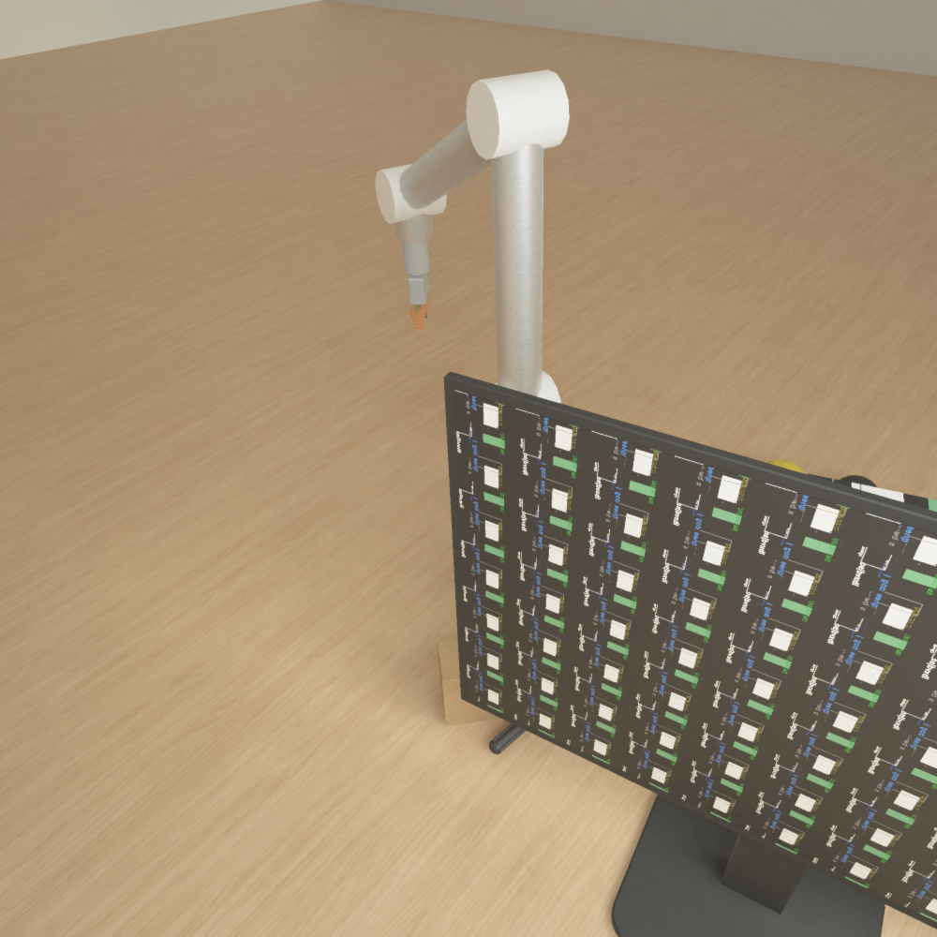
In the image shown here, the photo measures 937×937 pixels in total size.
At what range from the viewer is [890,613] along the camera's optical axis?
1.488 ft

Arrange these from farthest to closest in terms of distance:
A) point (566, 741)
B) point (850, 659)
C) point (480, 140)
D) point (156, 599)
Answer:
point (156, 599) → point (480, 140) → point (566, 741) → point (850, 659)

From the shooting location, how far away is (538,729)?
0.724 metres

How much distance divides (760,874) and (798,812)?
0.437 feet

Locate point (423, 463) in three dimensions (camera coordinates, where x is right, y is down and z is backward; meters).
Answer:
(-0.073, -0.008, -1.259)

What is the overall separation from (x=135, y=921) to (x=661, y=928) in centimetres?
49.2

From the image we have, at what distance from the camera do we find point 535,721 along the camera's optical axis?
719 millimetres

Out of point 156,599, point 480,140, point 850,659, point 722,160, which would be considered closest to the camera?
point 850,659

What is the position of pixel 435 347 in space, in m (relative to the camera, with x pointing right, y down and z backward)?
(-0.067, -0.243, -1.548)

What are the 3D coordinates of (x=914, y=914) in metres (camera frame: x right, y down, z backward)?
(0.346, 0.346, -0.599)

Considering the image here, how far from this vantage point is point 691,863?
749 mm

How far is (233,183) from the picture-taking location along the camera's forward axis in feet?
7.675

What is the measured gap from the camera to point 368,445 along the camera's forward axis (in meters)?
1.300

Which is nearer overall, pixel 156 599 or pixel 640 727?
pixel 640 727

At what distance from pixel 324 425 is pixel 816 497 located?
102.0 cm

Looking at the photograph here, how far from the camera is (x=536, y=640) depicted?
2.120 feet

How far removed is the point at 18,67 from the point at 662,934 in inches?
175.42

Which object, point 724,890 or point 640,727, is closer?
point 640,727

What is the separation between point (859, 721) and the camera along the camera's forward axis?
0.514 meters

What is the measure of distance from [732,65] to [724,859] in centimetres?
349.5

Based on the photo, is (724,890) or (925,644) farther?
(724,890)

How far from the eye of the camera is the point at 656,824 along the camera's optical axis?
780 millimetres

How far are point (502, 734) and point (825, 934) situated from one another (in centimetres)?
34.9
